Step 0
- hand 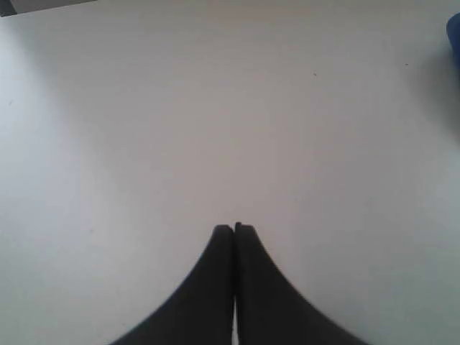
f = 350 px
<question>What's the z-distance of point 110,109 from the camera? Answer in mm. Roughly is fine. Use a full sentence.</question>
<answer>The distance from the camera to point 110,109 is 406 millimetres.</answer>
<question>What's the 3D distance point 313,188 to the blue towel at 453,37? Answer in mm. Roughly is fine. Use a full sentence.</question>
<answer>The actual distance between point 313,188 and the blue towel at 453,37 is close to 249 millimetres.</answer>
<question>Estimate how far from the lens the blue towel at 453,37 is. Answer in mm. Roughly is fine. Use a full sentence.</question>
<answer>The depth at the blue towel at 453,37 is 382 millimetres.</answer>
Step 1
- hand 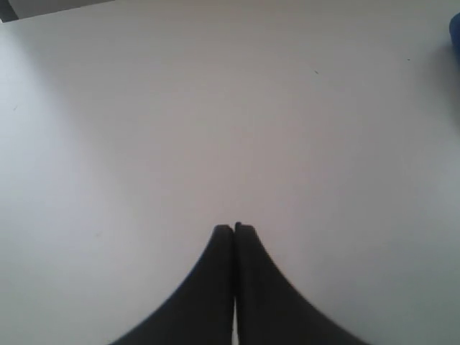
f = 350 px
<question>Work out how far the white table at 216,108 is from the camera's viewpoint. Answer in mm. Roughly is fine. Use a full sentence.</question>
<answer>Measured from the camera, the white table at 216,108 is 384 millimetres away.</answer>
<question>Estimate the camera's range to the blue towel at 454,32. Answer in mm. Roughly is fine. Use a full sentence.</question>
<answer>From the look of it, the blue towel at 454,32 is 376 millimetres from the camera.</answer>
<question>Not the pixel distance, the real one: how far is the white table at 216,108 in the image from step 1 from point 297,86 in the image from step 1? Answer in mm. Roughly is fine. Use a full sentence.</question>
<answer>Measured in 3D, the distance from the white table at 216,108 in the image from step 1 to point 297,86 in the image from step 1 is 93 millimetres.</answer>
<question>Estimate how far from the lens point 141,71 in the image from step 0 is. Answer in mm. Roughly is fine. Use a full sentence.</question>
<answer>The image puts point 141,71 in the image from step 0 at a depth of 454 millimetres.</answer>
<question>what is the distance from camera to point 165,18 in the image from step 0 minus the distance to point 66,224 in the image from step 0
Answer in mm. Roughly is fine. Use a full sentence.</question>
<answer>The depth of point 165,18 in the image from step 0 minus the depth of point 66,224 in the image from step 0 comes out to 266 millimetres.</answer>
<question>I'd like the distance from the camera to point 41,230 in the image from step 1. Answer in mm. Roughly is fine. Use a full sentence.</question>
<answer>The camera sees point 41,230 in the image from step 1 at a depth of 299 millimetres.</answer>
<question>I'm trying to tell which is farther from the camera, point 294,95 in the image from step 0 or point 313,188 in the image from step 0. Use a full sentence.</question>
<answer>Of point 294,95 in the image from step 0 and point 313,188 in the image from step 0, the one farther from the camera is point 294,95 in the image from step 0.</answer>
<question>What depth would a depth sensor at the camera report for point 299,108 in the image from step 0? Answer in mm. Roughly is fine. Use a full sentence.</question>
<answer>The distance between the camera and point 299,108 in the image from step 0 comes out to 365 millimetres.</answer>
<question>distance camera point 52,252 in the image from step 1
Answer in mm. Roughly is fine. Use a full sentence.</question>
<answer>Point 52,252 in the image from step 1 lies at roughly 282 millimetres from the camera.</answer>
